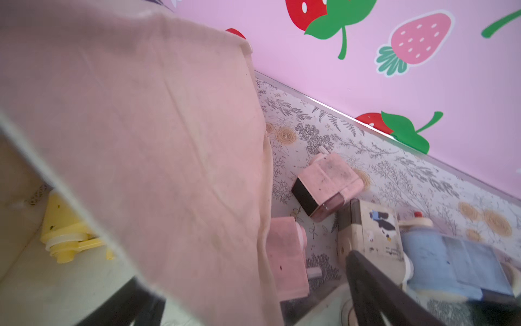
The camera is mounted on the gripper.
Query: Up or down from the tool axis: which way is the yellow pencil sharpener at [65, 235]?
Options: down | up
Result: down
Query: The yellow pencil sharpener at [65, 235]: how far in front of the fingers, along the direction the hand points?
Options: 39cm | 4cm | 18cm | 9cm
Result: 9cm
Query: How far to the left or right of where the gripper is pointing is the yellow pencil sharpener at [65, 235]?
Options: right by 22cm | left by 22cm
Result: left by 22cm
